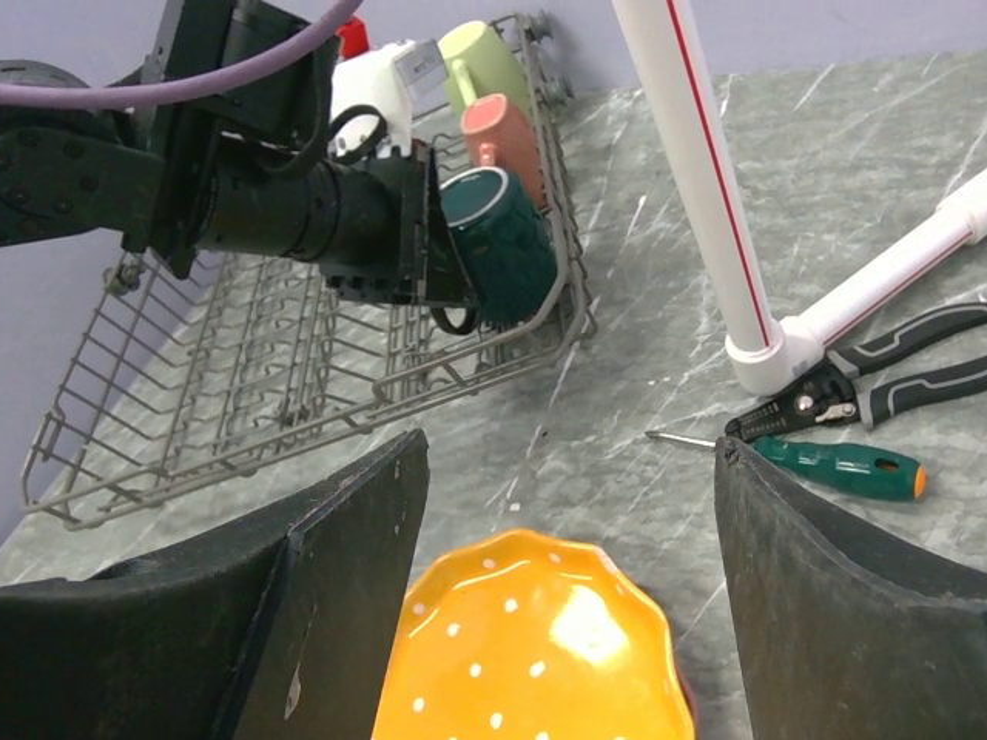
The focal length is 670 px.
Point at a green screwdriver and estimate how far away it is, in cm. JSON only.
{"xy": [864, 470], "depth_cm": 33.8}
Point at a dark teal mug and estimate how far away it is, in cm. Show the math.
Location: (495, 219)
Opposite edges: (479, 168), (527, 317)
Apparent size = √((527 - 479)² + (317 - 168)²) = 157 px
Real size ≈ 11.6 cm
Distance = focal length × real size / apparent size = 670 × 11.6 / 157 = 49.5 cm
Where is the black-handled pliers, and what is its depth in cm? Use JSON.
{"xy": [822, 401], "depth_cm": 38.9}
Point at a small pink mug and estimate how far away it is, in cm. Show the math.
Location: (495, 127)
Opposite edges: (471, 164), (538, 145)
Apparent size = √((538 - 471)² + (164 - 145)²) = 70 px
Real size ≈ 5.8 cm
Distance = focal length × real size / apparent size = 670 × 5.8 / 70 = 55.5 cm
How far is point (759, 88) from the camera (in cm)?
59.5
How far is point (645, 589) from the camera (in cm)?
37.2
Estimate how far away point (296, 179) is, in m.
0.33
